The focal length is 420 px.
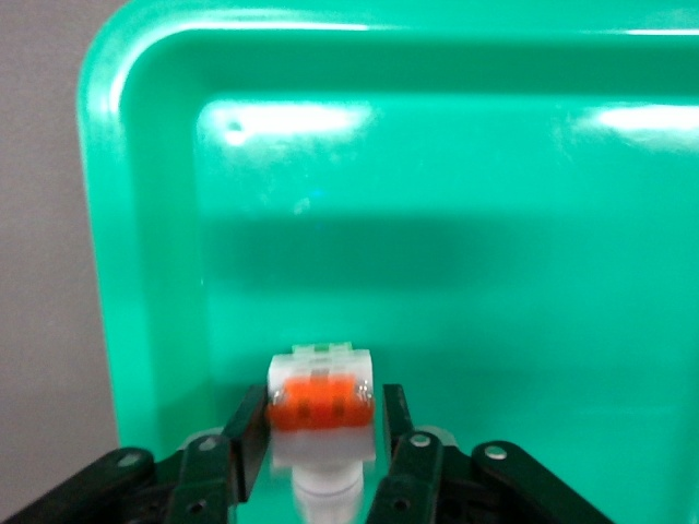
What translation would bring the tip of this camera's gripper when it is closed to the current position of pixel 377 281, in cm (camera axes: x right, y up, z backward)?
(2.0, 5.7, -0.1)

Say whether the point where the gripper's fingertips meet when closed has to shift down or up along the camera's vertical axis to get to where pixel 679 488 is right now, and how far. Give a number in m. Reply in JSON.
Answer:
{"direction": "down", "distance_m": 0.039}

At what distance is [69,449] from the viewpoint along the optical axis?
0.572 feet

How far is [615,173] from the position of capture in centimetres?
16.0

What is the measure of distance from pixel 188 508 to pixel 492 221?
0.134 meters

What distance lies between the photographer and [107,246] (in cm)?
12.7

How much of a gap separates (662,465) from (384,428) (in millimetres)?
138

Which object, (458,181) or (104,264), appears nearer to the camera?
(104,264)

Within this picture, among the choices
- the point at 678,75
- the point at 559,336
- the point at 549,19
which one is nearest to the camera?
the point at 549,19

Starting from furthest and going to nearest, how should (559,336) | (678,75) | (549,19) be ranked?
(559,336), (678,75), (549,19)

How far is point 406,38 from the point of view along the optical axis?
0.125 m

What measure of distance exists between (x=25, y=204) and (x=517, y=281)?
187 millimetres

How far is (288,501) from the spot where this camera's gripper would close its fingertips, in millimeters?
49

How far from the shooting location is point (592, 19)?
0.122m

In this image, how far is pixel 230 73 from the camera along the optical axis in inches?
5.36

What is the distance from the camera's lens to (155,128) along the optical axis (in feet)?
0.435

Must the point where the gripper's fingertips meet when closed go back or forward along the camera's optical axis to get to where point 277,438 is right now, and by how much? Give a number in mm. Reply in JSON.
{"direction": "back", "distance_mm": 19}

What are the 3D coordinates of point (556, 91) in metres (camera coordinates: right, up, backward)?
(0.072, 0.062, -0.149)

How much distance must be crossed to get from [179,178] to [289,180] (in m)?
0.038

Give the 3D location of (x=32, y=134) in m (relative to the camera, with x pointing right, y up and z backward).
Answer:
(-0.113, 0.047, -0.148)

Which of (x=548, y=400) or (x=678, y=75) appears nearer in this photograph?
(x=678, y=75)

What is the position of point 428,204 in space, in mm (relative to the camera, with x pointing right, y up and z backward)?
(29, 23, -160)

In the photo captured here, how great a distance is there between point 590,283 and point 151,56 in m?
0.174

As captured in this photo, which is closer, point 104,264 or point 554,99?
point 104,264

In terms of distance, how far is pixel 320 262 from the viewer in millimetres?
163

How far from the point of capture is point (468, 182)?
0.520 feet

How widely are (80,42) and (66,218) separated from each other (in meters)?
0.061
